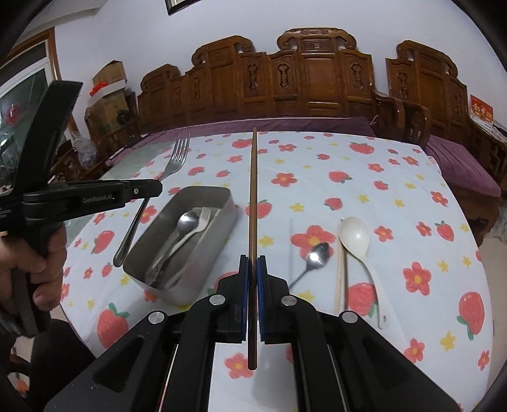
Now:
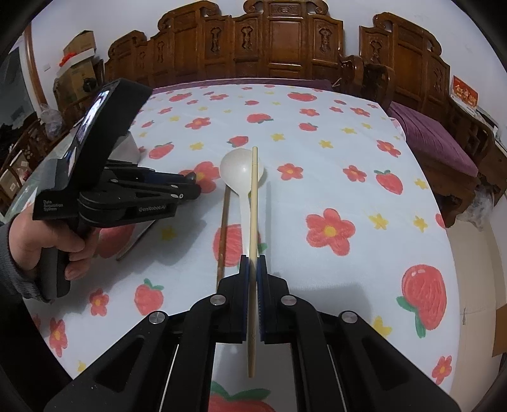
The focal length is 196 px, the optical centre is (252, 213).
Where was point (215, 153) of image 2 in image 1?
[321, 217]
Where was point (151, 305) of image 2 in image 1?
hidden
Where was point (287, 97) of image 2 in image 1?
[350, 149]
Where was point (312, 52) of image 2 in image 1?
[347, 89]
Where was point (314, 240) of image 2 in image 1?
[410, 287]
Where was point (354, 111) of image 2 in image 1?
[406, 161]
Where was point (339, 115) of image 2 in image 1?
[398, 168]
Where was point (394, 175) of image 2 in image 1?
[447, 224]
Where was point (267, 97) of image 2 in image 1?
[334, 150]
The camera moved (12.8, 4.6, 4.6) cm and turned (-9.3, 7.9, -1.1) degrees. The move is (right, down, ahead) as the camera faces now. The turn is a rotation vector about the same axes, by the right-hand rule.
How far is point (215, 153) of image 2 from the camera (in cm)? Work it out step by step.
Match in image 1: (321, 217)
Lens distortion: small
Corrected for the turn = (321, 217) rotated by (9.3, -7.9, 1.1) degrees = (293, 186)
Disparity in x = 293 - 215 = 78 px
Pixels from centre = 293 - 252 = 41 px
Depth = (focal length × move right - pixels from centre × move ahead) / disparity = (196 × 12.8 - 41 × 4.6) / 78 = (2508.8 - 188.6) / 78 = 2320.2 / 78 = 29.7 cm
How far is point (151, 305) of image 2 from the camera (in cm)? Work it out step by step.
Match in image 1: hidden, so can't triangulate
Depth ≈ 15.3 cm
